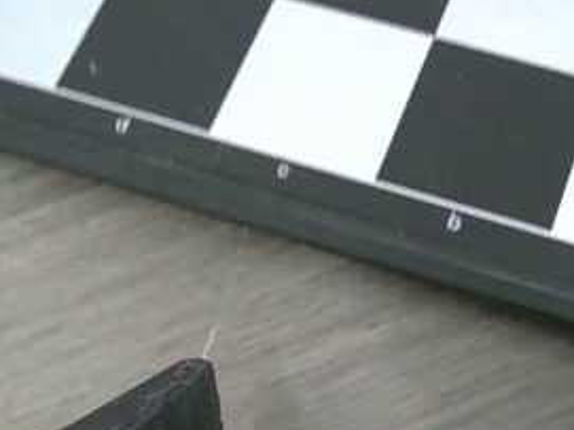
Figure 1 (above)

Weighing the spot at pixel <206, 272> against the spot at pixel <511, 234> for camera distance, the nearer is the spot at pixel <511, 234>.
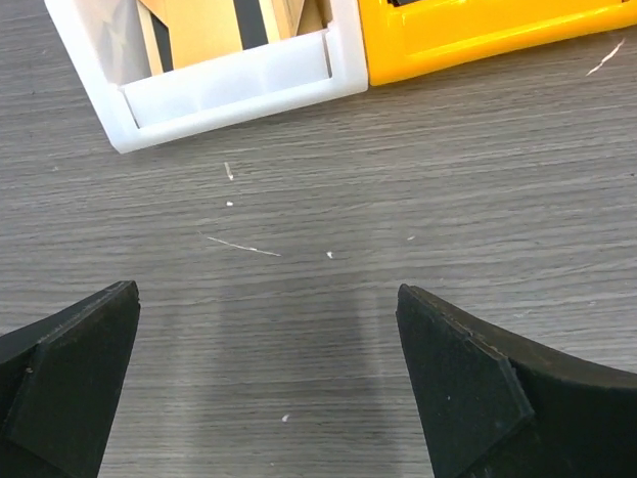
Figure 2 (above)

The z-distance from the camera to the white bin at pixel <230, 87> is eight inches.
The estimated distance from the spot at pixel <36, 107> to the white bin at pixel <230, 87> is six inches.
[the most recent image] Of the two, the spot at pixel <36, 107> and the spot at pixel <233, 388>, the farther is the spot at pixel <36, 107>.
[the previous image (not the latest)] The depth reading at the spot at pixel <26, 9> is eight inches.
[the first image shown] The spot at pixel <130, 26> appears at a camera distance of eight inches.
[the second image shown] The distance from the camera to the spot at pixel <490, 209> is eight inches.
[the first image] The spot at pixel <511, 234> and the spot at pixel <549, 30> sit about two inches from each other.
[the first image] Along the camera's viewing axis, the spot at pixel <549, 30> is seven inches out.
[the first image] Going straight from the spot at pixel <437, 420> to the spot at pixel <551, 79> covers three inches.
